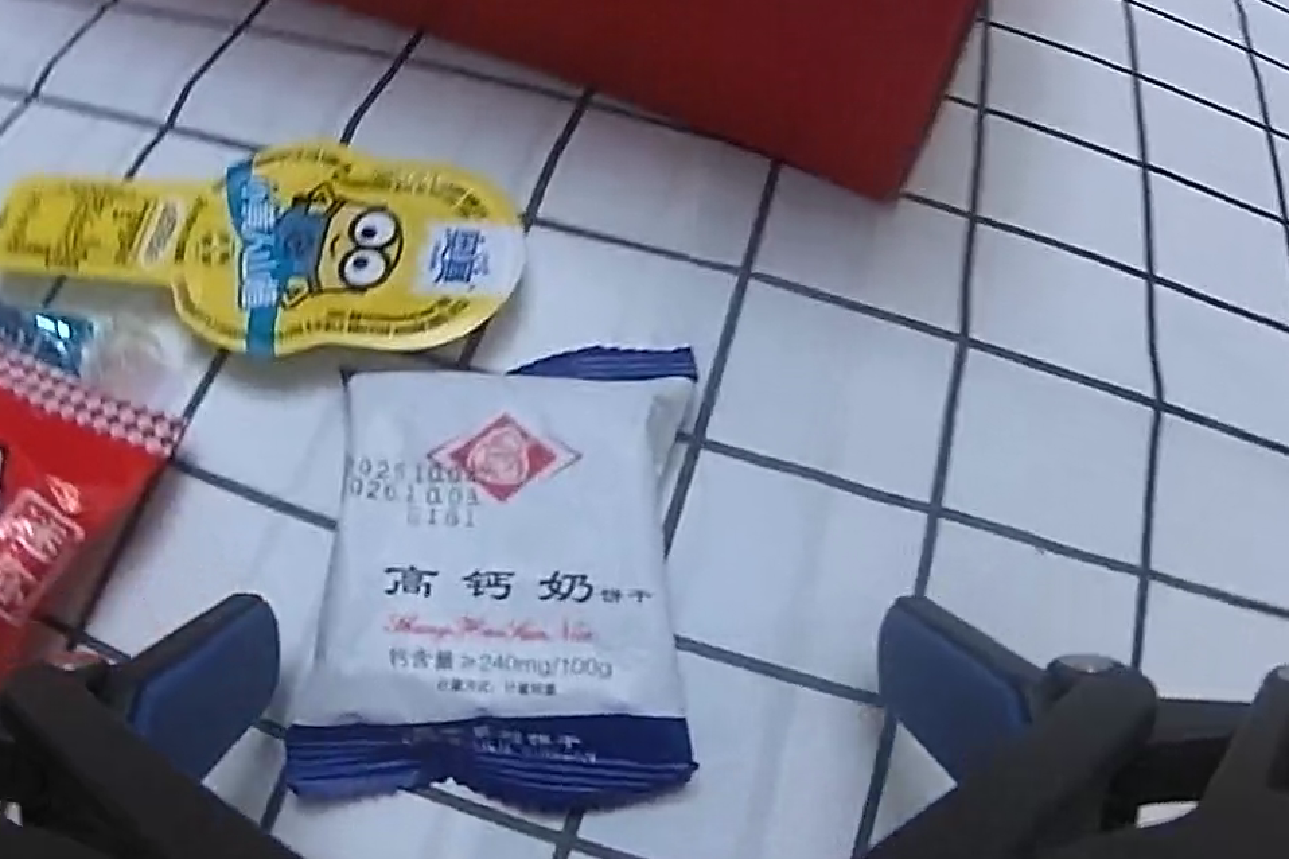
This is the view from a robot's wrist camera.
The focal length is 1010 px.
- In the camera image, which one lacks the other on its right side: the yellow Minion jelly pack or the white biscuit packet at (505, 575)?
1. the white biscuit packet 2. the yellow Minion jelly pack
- 1.
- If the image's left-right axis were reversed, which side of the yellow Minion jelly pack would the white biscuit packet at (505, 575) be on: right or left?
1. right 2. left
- 2.
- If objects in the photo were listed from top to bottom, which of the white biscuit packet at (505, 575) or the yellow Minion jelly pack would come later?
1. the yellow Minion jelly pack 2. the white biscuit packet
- 2.
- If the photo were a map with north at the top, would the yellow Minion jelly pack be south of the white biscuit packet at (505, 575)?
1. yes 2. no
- 2.
